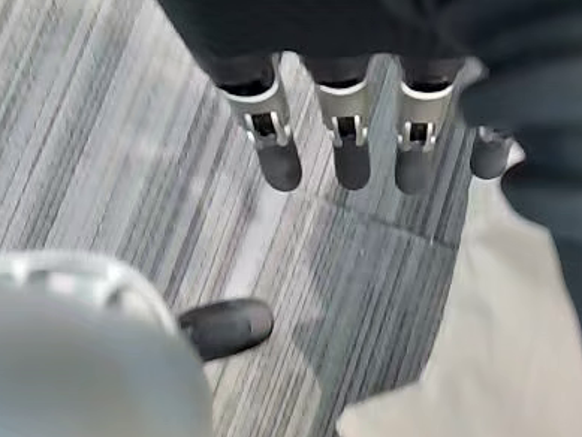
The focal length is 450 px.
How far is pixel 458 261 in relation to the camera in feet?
1.868

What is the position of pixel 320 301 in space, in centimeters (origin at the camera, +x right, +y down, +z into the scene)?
(3.9, 10.5, 57.6)

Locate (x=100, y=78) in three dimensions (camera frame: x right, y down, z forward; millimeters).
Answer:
(-212, -160, 563)

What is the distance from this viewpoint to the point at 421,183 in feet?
0.597

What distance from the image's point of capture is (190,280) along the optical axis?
569 millimetres

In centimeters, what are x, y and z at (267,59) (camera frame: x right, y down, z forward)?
(-0.6, -4.1, 11.9)

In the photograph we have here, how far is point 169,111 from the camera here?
570 mm

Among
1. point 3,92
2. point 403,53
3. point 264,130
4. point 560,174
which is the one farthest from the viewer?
point 3,92

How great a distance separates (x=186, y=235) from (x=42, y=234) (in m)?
0.147

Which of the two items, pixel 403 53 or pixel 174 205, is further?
pixel 174 205

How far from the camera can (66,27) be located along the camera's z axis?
560mm

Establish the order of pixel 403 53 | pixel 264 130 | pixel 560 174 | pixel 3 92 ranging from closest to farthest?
pixel 560 174 → pixel 403 53 → pixel 264 130 → pixel 3 92

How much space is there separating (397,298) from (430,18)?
534mm

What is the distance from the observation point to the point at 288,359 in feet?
1.883

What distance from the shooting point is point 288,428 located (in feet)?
1.860

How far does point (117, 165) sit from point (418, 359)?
43.5cm

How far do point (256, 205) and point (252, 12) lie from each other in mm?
495

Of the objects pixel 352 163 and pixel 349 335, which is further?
pixel 349 335

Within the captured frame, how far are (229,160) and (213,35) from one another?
0.486 m

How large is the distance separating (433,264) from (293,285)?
183 millimetres

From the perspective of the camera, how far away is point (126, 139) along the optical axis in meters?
0.564

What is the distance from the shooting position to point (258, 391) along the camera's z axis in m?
0.571

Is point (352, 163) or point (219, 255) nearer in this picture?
point (352, 163)
